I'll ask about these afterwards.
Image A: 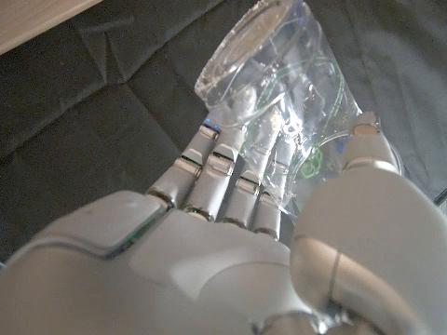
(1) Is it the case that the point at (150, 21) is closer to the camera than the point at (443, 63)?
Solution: Yes
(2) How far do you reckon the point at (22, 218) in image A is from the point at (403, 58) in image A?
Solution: approx 0.962 m
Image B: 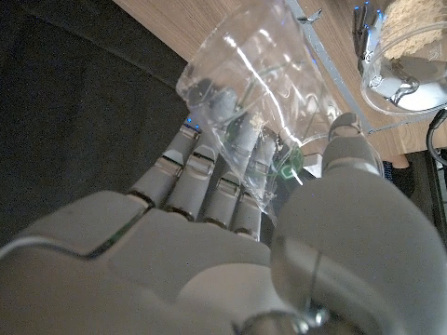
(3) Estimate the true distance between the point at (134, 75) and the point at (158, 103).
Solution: It's about 0.069 m.
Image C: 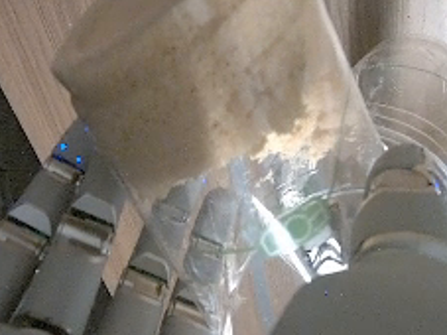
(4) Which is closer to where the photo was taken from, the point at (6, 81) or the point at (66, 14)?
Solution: The point at (66, 14) is closer to the camera.
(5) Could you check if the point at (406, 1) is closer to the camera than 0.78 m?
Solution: Yes
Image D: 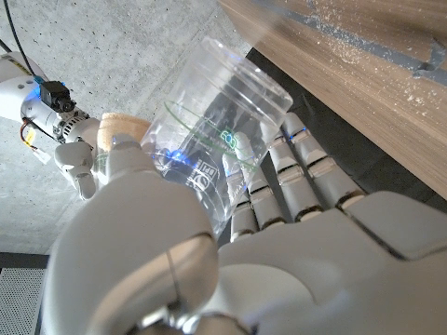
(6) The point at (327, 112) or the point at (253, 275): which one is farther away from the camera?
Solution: The point at (327, 112).
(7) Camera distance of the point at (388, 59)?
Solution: 0.211 m or so.
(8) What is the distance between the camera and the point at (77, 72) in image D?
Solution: 0.800 m.
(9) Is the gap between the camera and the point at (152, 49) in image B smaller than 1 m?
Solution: Yes
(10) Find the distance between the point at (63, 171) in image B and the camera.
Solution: I'd say 0.362 m.
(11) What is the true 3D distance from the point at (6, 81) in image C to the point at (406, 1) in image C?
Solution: 0.423 m or so.
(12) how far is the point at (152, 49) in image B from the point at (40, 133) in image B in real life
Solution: My estimate is 0.279 m.
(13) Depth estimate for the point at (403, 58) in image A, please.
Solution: Around 0.512 m.
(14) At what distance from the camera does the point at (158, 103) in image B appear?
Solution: Roughly 0.482 m from the viewpoint.
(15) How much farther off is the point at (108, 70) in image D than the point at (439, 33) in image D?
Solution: Close to 0.680 m.
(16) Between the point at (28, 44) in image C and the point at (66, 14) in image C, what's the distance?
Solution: Best guess: 0.066 m.
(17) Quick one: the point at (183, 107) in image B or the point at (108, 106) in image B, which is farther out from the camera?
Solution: My answer is the point at (183, 107) in image B.
